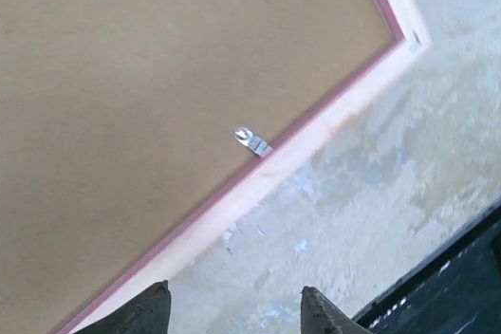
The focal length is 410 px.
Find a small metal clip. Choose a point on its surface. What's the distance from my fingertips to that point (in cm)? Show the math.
Where the fingertips would meet: at (235, 293), depth: about 14.8 cm
Small metal clip: at (247, 138), depth: about 20.9 cm
Forward = object depth - fingertip depth = 20.9 - 14.8 = 6.1 cm
Right of the fingertips: about 0.3 cm
Down from the fingertips: about -7.0 cm
Distance = sqrt(forward^2 + right^2 + down^2) = sqrt(6.1^2 + 0.3^2 + (-7.0)^2) = 9.3 cm
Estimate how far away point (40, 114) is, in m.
0.18
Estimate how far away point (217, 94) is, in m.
0.20
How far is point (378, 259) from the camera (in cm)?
27.7
